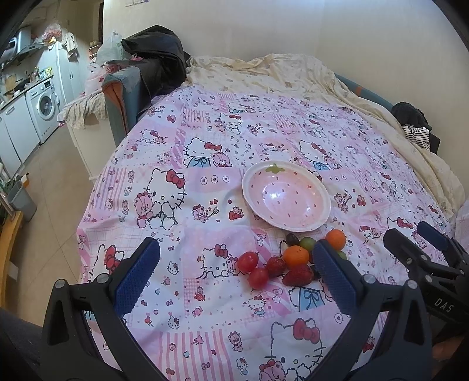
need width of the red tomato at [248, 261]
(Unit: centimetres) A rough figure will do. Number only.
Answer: 3
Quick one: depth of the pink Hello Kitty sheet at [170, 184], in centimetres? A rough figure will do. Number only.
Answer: 33
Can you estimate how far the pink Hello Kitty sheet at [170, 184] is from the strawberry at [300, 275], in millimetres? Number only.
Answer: 277
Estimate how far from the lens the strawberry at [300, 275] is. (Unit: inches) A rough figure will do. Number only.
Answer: 9
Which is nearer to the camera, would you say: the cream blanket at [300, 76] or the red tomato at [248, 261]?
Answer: red tomato
